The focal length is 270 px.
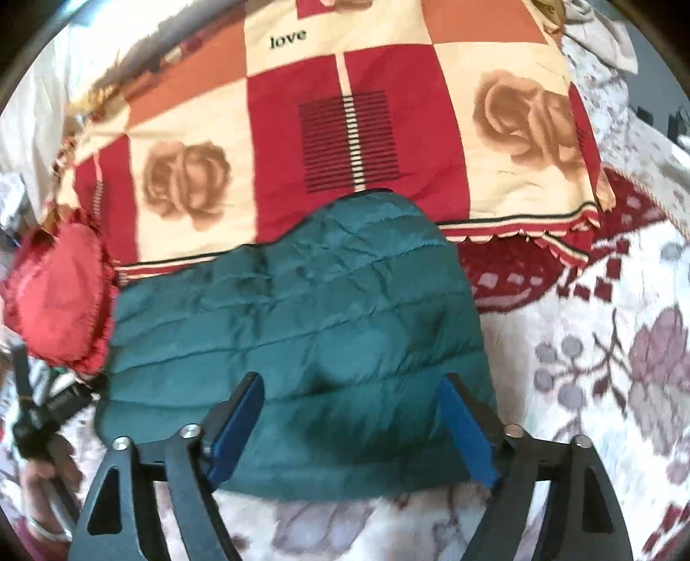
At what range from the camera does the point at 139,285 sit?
269mm

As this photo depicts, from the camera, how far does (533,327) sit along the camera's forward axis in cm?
20.4

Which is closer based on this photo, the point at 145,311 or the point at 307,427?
the point at 307,427

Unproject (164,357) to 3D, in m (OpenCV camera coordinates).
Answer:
(-0.157, 0.044, 0.186)

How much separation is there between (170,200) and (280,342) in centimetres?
35.6

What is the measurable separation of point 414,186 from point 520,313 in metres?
0.187

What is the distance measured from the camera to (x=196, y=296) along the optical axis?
22.4 centimetres

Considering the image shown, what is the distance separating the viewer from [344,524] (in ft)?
0.451

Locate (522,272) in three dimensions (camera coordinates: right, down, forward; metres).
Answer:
(0.203, -0.039, 0.260)

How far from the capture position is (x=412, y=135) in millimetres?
270

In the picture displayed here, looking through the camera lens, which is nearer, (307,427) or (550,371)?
(307,427)

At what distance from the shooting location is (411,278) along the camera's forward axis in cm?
18.0

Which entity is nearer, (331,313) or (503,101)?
(331,313)

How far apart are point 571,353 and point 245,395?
0.828 ft

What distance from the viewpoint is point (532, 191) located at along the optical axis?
0.249m

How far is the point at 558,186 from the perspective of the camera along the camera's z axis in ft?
0.768

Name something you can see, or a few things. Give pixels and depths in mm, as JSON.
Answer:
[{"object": "rose-patterned blanket", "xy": [345, 129], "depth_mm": 283}, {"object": "folded green puffer jacket", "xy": [302, 319], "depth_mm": 183}]

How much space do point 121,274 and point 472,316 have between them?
23.81 inches
